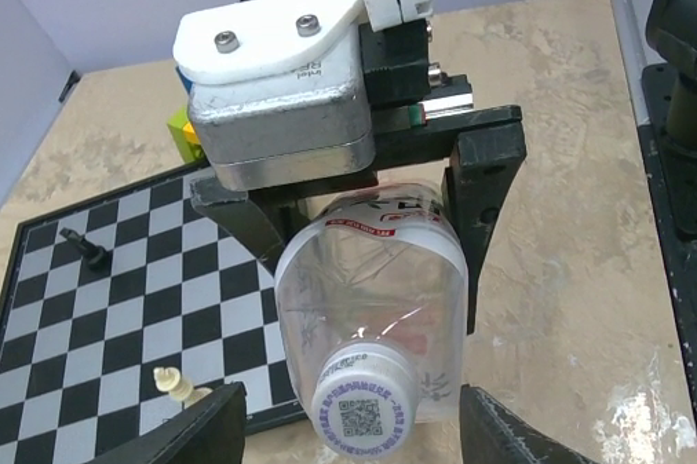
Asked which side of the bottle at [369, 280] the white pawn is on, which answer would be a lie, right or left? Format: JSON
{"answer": "right"}
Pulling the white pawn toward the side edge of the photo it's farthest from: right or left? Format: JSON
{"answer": "right"}
